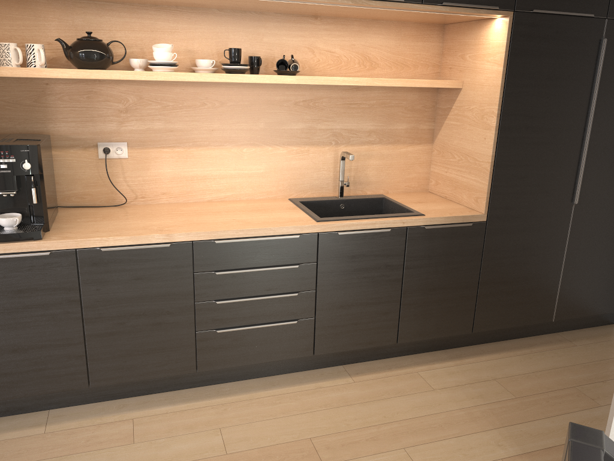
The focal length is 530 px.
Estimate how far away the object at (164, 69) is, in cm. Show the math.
Edges: (147, 67), (177, 69)
True size ≈ 14.3 cm
Size in pixels = √((177 − 147)² + (69 − 67)²) = 30 px
Distance = focal length × true size ÷ size in pixels = 530 × 14.3 ÷ 30 = 252.6 cm
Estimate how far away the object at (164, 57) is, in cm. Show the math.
Edges: (153, 56), (176, 56)
True size ≈ 11.4 cm
Size in pixels = 176 − 153 = 23 px
Distance = focal length × true size ÷ size in pixels = 530 × 11.4 ÷ 23 = 262.7 cm
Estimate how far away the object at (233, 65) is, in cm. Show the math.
Edges: (221, 64), (248, 65)
True size ≈ 14.1 cm
Size in pixels = √((248 − 221)² + (65 − 64)²) = 27 px
Distance = focal length × true size ÷ size in pixels = 530 × 14.1 ÷ 27 = 276.8 cm
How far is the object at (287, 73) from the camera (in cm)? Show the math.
Edges: (274, 71), (298, 72)
True size ≈ 13.0 cm
Size in pixels = √((298 − 274)² + (72 − 71)²) = 24 px
Distance = focal length × true size ÷ size in pixels = 530 × 13.0 ÷ 24 = 287.1 cm
